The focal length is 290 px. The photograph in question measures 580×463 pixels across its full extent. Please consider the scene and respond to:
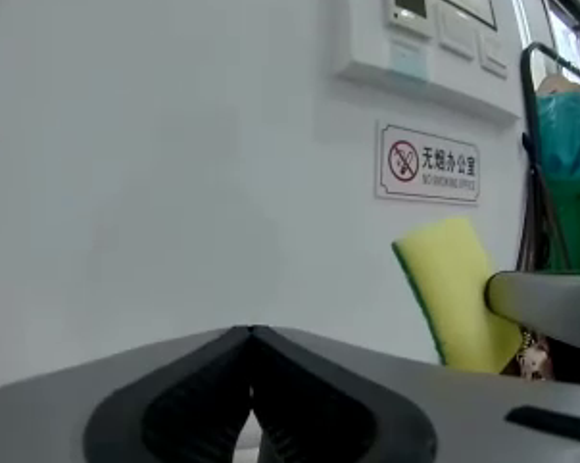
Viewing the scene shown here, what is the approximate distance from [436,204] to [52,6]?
25.79 inches

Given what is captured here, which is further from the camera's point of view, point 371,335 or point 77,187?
point 371,335

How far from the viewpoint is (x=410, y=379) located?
0.07m

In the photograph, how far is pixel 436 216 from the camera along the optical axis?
487 millimetres

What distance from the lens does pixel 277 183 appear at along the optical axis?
372 millimetres

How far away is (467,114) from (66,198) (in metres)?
0.67

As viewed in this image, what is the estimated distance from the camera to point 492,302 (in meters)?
0.15

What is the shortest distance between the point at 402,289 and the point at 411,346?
115mm

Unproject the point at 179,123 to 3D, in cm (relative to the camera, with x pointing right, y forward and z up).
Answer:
(-13.1, 31.4, 12.8)

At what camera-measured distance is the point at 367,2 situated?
346 millimetres

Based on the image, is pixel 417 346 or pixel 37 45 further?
pixel 417 346

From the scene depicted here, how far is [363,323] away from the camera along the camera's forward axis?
44.9 centimetres

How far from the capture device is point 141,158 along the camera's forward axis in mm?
301

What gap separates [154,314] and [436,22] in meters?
0.61

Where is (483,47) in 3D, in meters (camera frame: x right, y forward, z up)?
(0.382, 0.442, 0.332)

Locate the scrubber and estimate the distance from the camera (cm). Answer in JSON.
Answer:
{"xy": [456, 296], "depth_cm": 15.3}

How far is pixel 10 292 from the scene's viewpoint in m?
0.25
